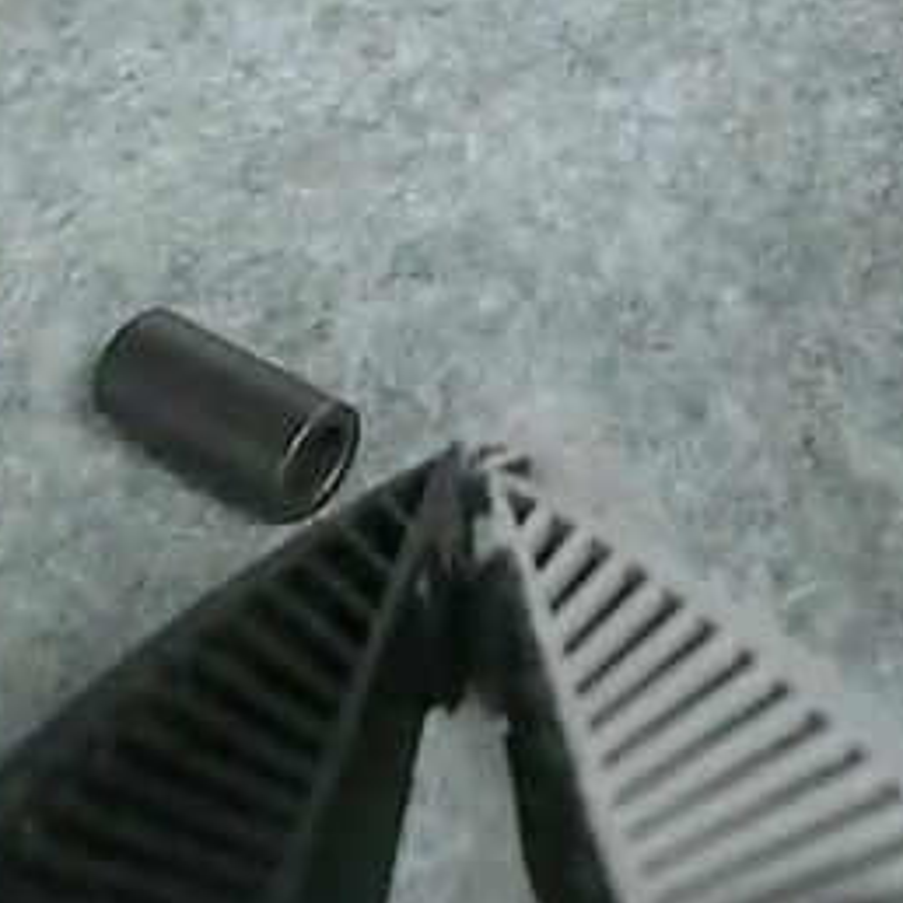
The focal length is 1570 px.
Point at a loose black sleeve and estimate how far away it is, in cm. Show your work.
Location: (229, 418)
Edge pixels: (104, 355), (341, 482)
Size in pixels = √((341 − 104)² + (482 − 355)²) = 269 px
True size ≈ 3.8 cm
Distance from the camera = focal length × true size ÷ size in pixels = 1570 × 3.8 ÷ 269 = 22.2 cm
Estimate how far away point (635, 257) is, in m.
0.233
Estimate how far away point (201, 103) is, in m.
0.266
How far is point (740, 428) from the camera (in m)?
0.213
